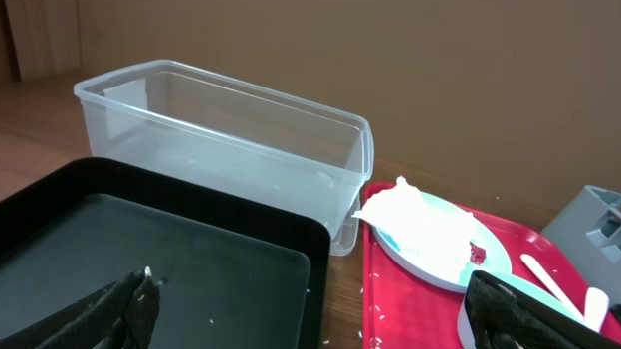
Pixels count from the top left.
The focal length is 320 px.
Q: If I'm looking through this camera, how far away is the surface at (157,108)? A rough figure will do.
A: Depth: 0.47 metres.
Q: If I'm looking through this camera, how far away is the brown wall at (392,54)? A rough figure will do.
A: Depth: 0.54 metres.
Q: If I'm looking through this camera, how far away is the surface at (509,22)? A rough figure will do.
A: Depth: 0.49 metres.
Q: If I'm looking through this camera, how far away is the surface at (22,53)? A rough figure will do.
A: Depth: 0.52 metres.
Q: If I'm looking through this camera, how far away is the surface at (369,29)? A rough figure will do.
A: Depth: 0.53 metres.
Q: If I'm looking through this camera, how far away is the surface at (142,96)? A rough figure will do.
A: Depth: 0.43 metres.
